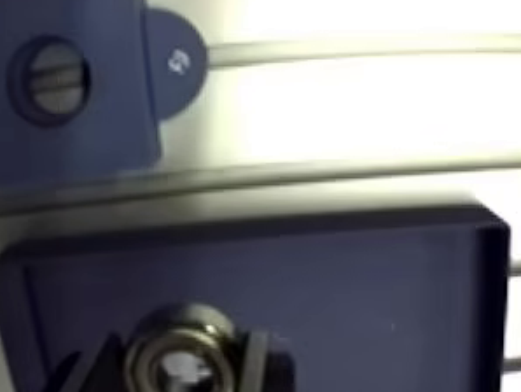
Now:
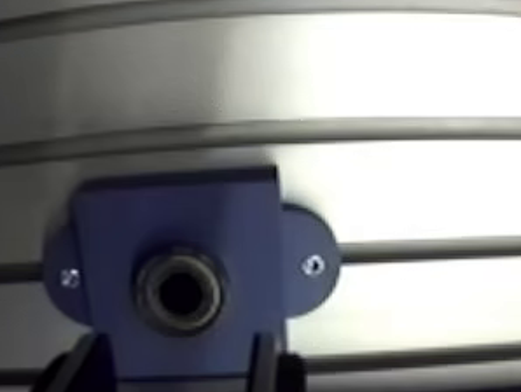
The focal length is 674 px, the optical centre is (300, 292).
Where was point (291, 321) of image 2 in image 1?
[163, 125]
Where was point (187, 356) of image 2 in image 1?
[53, 156]
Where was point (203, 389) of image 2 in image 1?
[85, 216]
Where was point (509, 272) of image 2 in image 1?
[396, 74]
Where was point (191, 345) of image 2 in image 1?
[62, 140]
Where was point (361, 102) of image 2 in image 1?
out of view
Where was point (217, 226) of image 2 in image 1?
[79, 19]
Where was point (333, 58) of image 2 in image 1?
out of view
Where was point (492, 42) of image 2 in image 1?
out of view
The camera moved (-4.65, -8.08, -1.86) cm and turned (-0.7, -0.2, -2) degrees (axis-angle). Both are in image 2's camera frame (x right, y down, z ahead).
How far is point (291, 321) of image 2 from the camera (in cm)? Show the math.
In image 1: (163, 125)
Lens distortion: too large to triangulate
Depth: about 27.7 cm
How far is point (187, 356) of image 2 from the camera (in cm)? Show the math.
In image 1: (53, 156)
Lens distortion: too large to triangulate
Depth: about 25.3 cm
